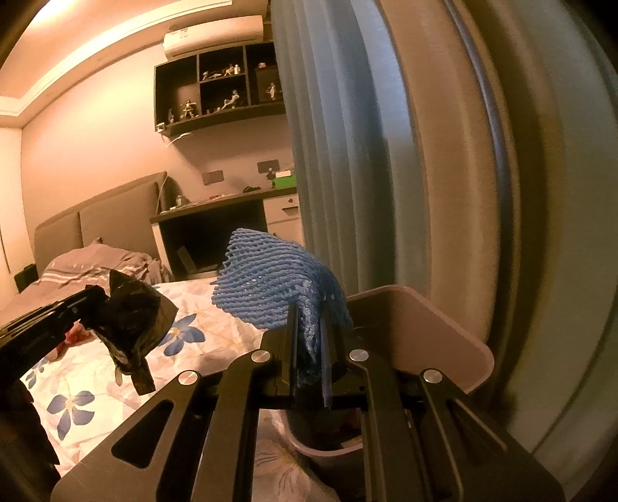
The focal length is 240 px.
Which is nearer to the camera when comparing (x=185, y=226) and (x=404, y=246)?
(x=404, y=246)

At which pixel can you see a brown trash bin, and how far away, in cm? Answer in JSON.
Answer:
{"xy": [437, 336], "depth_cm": 28.7}

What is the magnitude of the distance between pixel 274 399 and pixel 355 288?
75.2cm

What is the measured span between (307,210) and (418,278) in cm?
78.1

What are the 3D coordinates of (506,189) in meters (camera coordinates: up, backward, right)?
(0.077, -0.208, 0.245)

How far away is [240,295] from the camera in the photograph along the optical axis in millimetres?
170

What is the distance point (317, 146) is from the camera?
32.82 inches

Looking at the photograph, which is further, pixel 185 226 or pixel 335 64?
pixel 185 226

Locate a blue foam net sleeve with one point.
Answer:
[270, 282]

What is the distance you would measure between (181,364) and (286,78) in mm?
1395

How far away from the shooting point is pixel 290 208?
1.39m

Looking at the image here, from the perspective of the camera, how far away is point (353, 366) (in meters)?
0.08

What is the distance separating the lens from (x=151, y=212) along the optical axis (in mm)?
1466

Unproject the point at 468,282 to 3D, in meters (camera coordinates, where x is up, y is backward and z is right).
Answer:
(-0.046, -0.304, 0.249)

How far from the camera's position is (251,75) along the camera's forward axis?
1379 mm

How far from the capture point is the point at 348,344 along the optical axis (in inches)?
3.46

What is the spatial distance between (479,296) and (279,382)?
318mm

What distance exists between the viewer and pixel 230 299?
175 mm

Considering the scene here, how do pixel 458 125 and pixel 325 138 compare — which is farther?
pixel 325 138
